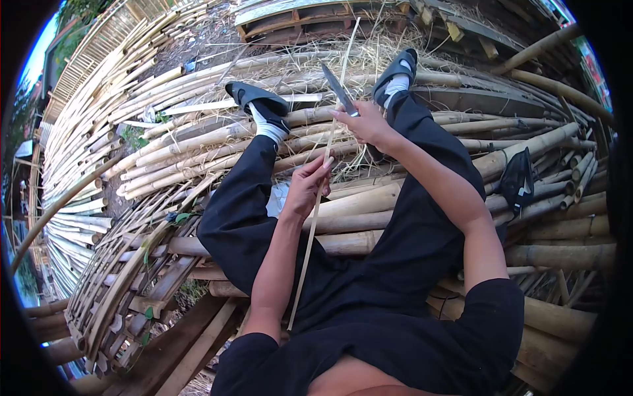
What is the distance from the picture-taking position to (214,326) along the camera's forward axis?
49.0 cm

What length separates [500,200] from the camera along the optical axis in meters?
0.420

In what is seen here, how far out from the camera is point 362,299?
0.387 m

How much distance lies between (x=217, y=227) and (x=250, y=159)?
0.745 feet

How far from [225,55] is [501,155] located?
1.739 metres

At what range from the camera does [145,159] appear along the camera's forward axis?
0.802 m

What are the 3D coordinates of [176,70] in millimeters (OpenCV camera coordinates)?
(-1033, -906, 1081)

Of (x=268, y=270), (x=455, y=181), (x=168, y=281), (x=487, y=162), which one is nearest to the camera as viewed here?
(x=455, y=181)

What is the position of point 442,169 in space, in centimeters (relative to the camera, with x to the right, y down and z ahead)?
(22.0, -3.4, 29.2)

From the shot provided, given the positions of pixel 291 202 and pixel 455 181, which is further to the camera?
pixel 291 202

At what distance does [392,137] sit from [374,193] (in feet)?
0.741

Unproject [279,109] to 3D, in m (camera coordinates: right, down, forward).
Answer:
(-0.120, -0.289, 0.684)

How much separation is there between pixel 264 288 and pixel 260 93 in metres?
0.610

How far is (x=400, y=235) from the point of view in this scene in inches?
16.04

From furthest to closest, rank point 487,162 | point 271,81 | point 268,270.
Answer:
point 271,81
point 487,162
point 268,270

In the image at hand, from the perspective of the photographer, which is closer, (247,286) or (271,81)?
(247,286)

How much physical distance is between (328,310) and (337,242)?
0.544ft

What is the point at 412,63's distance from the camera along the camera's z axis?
56.4 cm

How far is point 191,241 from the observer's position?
0.512 m

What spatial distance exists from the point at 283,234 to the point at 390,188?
31.6 centimetres

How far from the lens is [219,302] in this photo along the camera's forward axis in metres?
0.606

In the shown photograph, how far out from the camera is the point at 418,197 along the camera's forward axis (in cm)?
39.9

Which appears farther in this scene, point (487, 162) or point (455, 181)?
point (487, 162)
